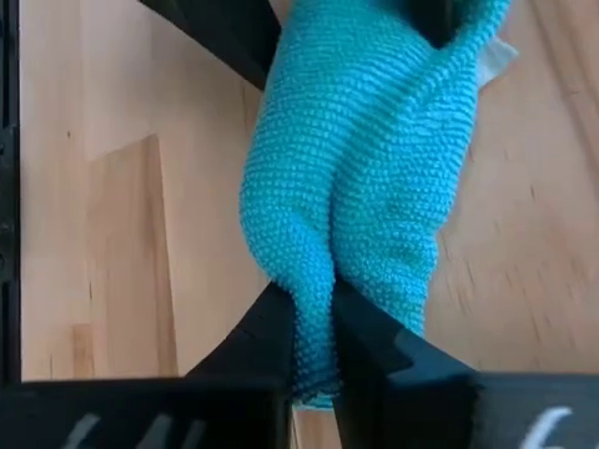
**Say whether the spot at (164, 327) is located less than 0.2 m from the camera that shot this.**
Yep.

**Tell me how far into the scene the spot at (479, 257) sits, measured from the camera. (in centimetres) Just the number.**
10.1

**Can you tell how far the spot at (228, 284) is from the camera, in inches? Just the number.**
4.9

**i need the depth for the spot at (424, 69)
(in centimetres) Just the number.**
10.1

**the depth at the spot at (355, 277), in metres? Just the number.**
0.099

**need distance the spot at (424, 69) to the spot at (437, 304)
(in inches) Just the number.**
2.3

